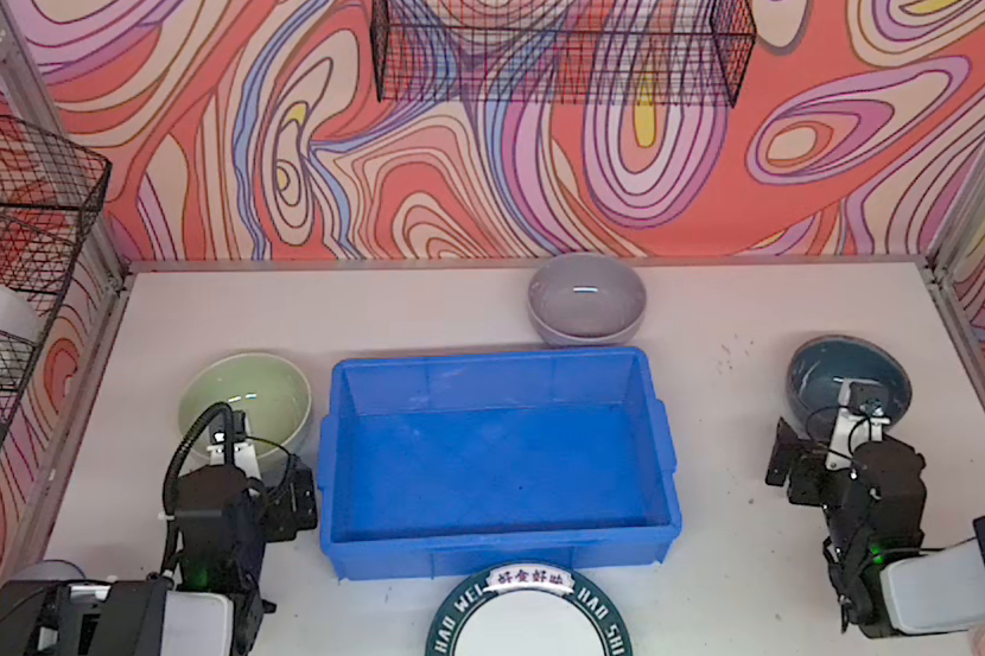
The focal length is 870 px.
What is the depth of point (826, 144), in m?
1.157
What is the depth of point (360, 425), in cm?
105.9
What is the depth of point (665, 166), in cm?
117.5
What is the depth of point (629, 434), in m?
1.070
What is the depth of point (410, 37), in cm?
103.8
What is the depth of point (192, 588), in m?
0.742
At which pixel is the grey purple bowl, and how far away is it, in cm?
(590, 298), 115.8 cm
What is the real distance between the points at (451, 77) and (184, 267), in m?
0.498
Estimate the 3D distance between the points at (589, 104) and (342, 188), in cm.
34.9
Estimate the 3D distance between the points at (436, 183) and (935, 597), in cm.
78.5
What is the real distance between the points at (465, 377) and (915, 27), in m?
0.675
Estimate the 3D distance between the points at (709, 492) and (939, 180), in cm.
57.4
